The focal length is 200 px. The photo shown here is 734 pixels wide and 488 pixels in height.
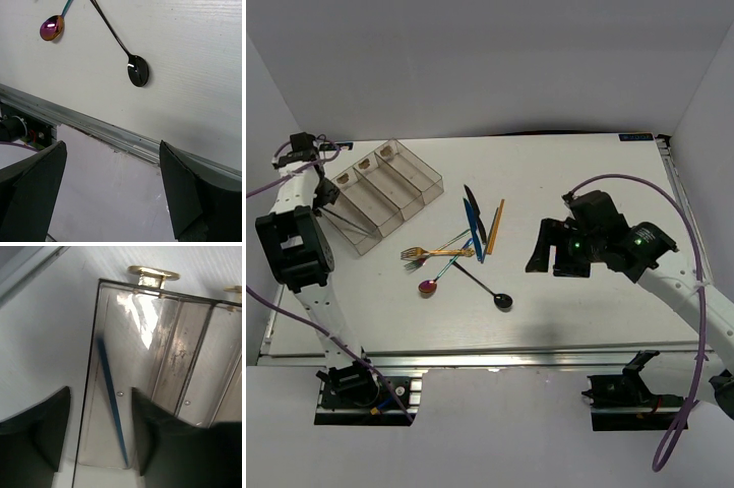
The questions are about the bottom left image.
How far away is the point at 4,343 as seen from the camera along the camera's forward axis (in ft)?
0.631

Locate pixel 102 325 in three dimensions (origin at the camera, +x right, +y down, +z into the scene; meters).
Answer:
(-0.019, -0.041, 0.194)

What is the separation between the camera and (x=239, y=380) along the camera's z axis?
0.228 metres

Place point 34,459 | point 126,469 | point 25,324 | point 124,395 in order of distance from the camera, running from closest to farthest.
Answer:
point 34,459 < point 25,324 < point 124,395 < point 126,469

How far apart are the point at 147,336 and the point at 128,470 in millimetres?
183

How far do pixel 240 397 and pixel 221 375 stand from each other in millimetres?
40

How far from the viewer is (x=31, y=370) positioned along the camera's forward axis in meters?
0.205

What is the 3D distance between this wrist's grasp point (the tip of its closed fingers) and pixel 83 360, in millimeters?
66

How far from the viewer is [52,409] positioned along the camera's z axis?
0.094 m

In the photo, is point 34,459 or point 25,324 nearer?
point 34,459

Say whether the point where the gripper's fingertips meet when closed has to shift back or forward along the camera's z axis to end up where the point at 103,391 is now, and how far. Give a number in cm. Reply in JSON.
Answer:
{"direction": "forward", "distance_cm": 7.1}

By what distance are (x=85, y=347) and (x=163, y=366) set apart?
0.282 feet

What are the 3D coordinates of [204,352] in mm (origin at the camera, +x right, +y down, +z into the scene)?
(88, -15, 213)

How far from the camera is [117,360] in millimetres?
208

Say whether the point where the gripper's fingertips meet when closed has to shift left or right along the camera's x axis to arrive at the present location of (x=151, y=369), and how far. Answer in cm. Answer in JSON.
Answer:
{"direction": "right", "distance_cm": 4.7}

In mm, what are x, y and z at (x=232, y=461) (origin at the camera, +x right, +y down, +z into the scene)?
(17, 15, 32)

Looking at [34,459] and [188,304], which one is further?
[188,304]

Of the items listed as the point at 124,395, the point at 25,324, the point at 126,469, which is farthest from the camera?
the point at 126,469

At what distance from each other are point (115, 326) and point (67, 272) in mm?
66

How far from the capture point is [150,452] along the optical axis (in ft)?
0.236

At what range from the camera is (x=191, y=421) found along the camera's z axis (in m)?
0.244

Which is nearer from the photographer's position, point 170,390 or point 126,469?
point 170,390

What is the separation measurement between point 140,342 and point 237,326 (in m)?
0.098

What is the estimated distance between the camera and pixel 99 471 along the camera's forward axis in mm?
263

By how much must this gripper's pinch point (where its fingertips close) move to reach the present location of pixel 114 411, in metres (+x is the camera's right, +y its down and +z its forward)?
(0.007, 0.033, 0.082)

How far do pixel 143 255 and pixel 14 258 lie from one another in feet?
0.371

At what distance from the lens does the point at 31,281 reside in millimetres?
175
